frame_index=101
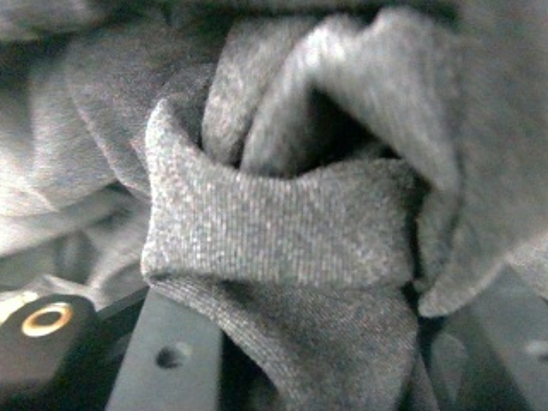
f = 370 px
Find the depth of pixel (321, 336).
around 63mm
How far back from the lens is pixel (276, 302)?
around 63mm
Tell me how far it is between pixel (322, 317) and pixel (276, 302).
around 8mm
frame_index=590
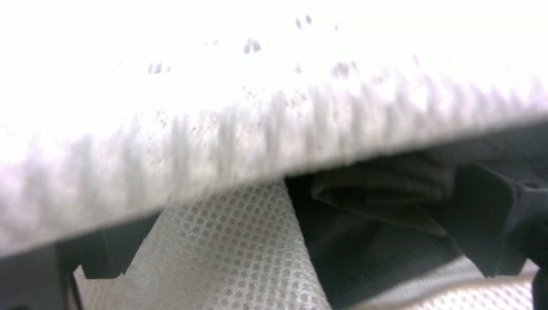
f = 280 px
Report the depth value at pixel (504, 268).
around 61mm
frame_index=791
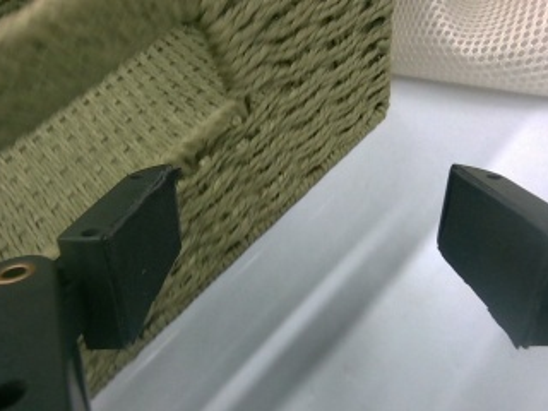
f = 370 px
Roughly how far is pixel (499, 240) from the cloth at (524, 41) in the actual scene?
around 136mm
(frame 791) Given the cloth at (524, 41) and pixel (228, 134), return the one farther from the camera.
the cloth at (524, 41)
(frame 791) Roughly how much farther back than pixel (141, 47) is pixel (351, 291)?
around 55mm
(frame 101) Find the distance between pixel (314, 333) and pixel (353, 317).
around 7mm
